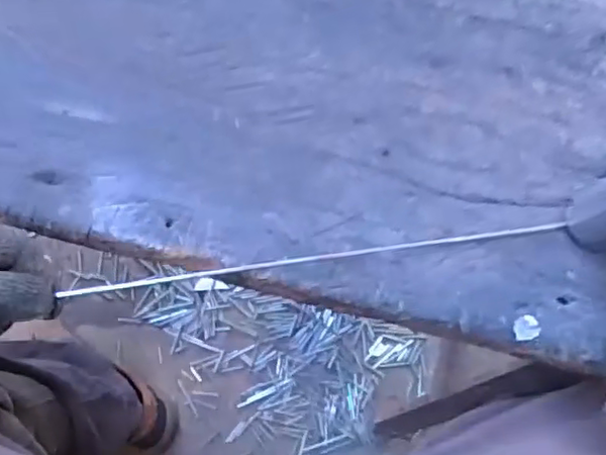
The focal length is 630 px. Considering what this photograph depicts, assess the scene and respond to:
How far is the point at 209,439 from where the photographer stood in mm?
757

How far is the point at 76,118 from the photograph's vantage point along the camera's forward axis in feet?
1.353

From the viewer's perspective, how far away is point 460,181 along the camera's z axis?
456 millimetres

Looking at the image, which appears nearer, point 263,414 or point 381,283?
point 381,283

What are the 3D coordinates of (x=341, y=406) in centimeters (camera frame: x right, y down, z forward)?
(4.5, 22.6, 80.3)

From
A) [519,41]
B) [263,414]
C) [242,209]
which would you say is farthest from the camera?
[263,414]

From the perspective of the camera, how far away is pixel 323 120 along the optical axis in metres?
0.454

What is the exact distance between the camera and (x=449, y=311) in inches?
16.94

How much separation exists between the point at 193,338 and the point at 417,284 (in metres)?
0.423

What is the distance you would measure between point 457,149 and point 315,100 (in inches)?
3.85

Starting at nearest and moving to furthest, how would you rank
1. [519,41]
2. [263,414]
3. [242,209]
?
[242,209] < [519,41] < [263,414]

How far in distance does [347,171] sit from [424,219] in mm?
59

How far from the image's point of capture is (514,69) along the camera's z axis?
0.488 m

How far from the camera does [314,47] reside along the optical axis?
46.7cm

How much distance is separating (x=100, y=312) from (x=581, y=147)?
542 mm

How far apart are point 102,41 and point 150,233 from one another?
0.453 feet

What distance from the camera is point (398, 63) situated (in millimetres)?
475

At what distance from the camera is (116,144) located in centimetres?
41.4

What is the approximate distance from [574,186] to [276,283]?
20.5 cm

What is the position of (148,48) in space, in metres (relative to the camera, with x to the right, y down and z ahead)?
(-0.107, -0.121, 0.438)

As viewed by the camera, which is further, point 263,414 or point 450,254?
point 263,414

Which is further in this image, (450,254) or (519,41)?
(519,41)

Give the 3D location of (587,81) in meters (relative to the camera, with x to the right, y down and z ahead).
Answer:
(0.181, -0.093, 0.500)
